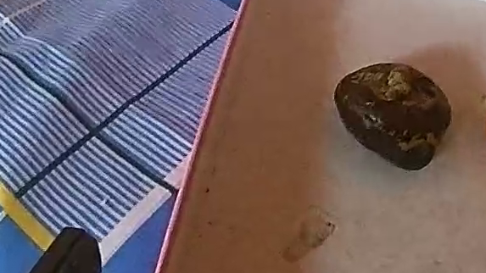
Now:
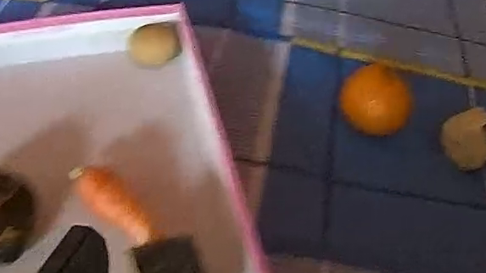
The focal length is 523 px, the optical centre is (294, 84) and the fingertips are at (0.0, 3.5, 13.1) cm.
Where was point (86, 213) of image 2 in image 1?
out of view
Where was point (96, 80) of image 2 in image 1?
[480, 23]
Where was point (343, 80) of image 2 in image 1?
out of view
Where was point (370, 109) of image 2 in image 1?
out of view
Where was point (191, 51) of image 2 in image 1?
out of view
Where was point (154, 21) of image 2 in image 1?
out of view
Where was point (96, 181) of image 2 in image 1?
out of view
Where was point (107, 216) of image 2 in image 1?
out of view
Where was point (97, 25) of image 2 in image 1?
out of view
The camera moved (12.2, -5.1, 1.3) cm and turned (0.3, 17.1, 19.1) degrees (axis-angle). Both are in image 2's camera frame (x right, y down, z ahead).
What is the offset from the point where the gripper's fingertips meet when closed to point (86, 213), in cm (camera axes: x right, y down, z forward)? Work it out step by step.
Same point in image 1: out of view, so can't triangulate
Estimated depth ≈ 23.0 cm
Right of the camera ≈ -9.9 cm
Down from the camera ≈ 6.2 cm
From the fingertips = (right, down, depth) - fingertips = (-9.9, 6.2, 23.0) - (0.0, 3.5, 13.1) = (-9.9, 2.7, 9.9) cm
Is that point where the fingertips would close? no
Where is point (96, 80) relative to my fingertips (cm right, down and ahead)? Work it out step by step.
Same point in image 1: (480, 23)
Lens distortion: too large to triangulate
Estimated depth ≈ 29.5 cm
Right of the camera ≈ -11.8 cm
Down from the camera ≈ -0.2 cm
From the fingertips = (right, down, depth) - fingertips = (-11.8, -0.2, 29.5) - (0.0, 3.5, 13.1) = (-11.8, -3.7, 16.4) cm
Is that point where the fingertips would close? no
